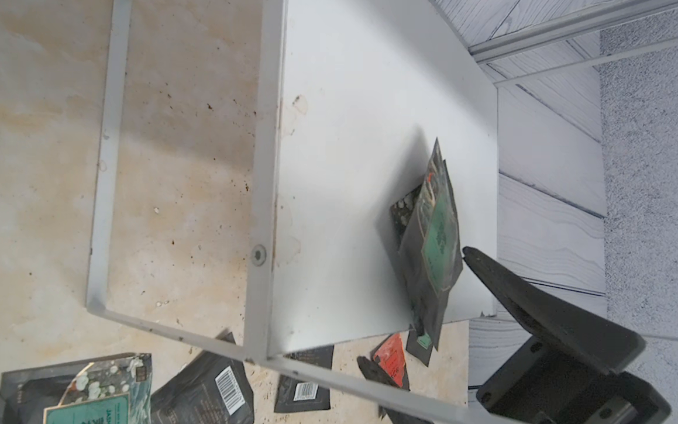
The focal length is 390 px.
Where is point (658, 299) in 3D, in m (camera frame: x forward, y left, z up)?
(0.714, -0.505, -0.131)

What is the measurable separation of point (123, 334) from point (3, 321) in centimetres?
7.1

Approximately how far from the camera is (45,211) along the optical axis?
0.211 meters

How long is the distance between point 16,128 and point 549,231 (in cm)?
83.9

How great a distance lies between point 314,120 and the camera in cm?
16.6

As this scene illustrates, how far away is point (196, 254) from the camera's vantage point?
298 mm

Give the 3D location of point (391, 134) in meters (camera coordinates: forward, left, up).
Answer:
(0.218, -0.026, 0.039)

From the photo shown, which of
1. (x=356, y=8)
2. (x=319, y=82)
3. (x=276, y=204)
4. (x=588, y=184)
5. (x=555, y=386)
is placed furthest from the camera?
(x=588, y=184)

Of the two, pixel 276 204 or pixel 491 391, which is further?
pixel 491 391

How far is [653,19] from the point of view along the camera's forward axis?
2.512 ft

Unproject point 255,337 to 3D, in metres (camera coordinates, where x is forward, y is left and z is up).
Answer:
(0.142, 0.032, -0.044)

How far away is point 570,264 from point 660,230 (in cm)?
13.5

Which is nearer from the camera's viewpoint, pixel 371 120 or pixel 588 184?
pixel 371 120

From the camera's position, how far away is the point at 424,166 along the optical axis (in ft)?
0.821

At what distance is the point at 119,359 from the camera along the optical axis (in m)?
0.244

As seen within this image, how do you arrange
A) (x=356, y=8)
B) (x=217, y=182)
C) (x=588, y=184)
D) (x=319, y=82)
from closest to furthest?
(x=319, y=82), (x=356, y=8), (x=217, y=182), (x=588, y=184)

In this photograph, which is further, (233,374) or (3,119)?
(233,374)

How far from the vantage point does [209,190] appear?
310 millimetres

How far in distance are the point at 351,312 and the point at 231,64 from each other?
244mm

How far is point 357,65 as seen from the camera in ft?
0.636

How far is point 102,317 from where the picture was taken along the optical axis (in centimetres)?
23.6

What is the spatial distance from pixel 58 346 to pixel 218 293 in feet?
0.401

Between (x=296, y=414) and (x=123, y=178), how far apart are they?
0.892 feet
